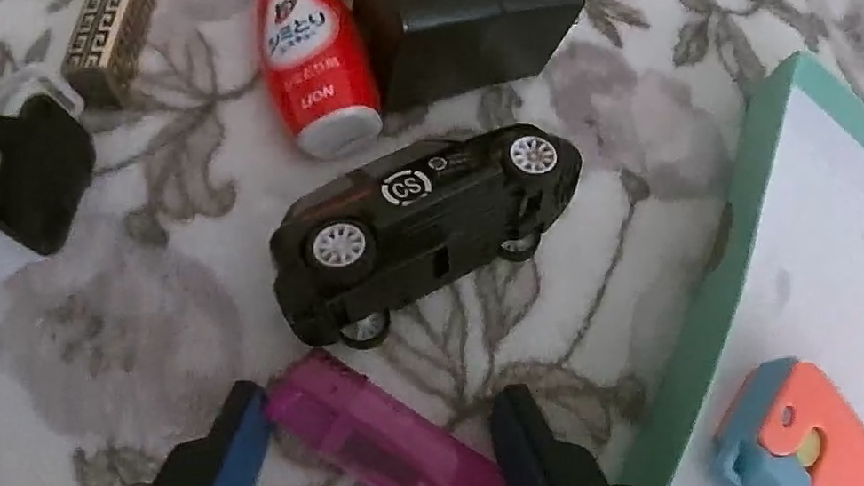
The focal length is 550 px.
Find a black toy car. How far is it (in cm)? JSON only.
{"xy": [417, 219], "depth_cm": 10.7}
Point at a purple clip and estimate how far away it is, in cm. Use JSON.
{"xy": [323, 403], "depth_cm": 11.5}
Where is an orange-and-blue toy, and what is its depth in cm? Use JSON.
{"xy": [792, 444], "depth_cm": 10.1}
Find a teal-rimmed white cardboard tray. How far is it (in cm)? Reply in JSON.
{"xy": [723, 288], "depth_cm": 11.5}
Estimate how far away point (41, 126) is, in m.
0.111
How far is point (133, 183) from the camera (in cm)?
13.8
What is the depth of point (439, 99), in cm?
14.6
